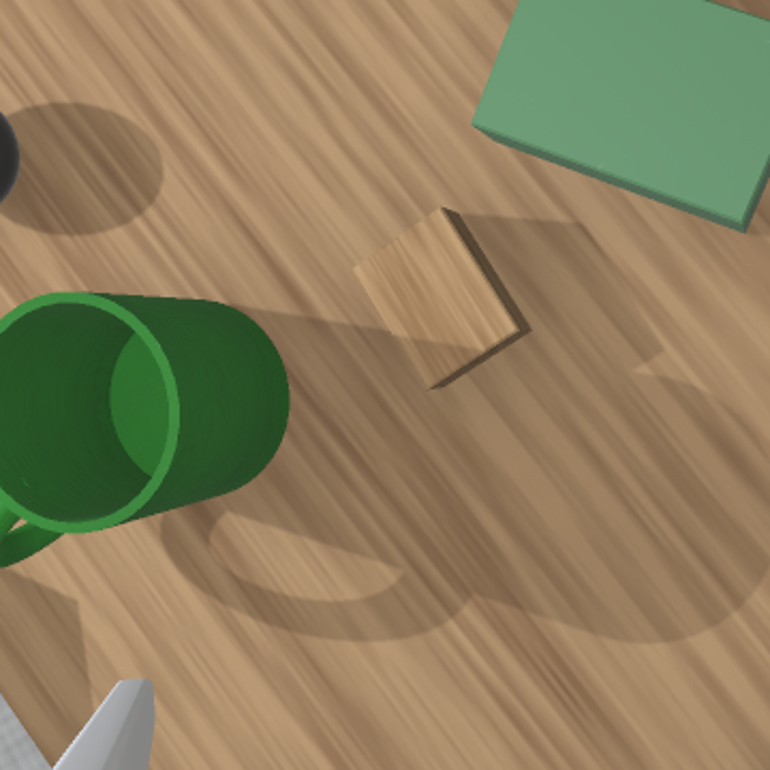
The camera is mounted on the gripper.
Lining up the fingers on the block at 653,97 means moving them 2.7 inches to the right and 0.3 inches up.
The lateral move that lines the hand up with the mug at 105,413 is 3.7 inches to the left.
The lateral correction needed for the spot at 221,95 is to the left.
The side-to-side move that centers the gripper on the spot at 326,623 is 0.8 inches to the left.
